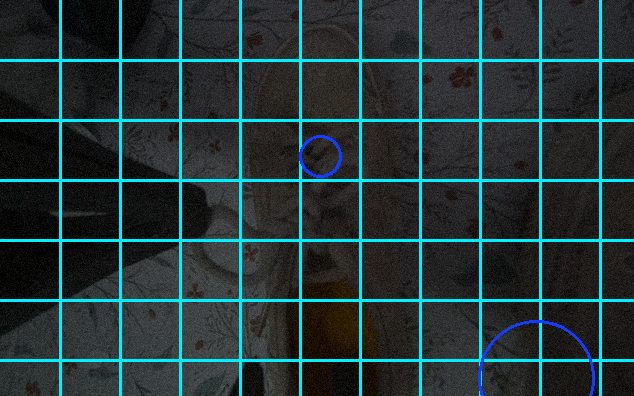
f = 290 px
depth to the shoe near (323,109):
188 mm.
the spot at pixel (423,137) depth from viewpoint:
212 mm.
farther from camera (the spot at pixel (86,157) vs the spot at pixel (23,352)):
The spot at pixel (23,352).
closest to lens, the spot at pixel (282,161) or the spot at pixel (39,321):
The spot at pixel (282,161).
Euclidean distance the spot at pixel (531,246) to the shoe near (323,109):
139 mm.
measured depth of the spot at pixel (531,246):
164 mm.
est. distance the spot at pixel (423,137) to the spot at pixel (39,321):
365 mm.
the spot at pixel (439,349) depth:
180 mm.
